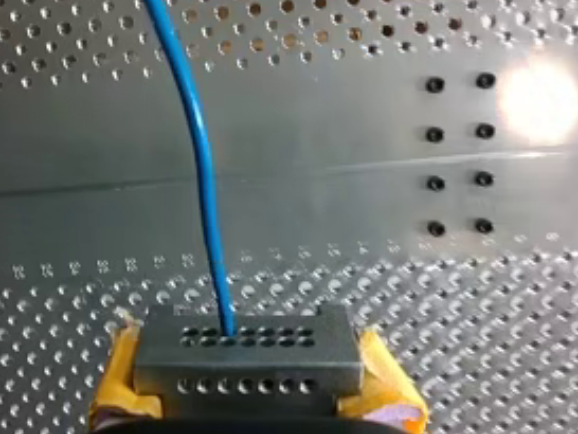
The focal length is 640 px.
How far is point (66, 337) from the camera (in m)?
0.46
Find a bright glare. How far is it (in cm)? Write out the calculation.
Position in the image: (538, 100)
Opposite edges: (511, 71), (572, 133)
Span in pixels = √((572 − 511)² + (133 − 71)²) = 87 px
Actual span ≈ 5.5 cm
Depth = focal length × actual span / span in pixels = 640 × 5.5 / 87 = 40.5 cm
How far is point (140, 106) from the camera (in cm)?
41.3
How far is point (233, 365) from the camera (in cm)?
11.3
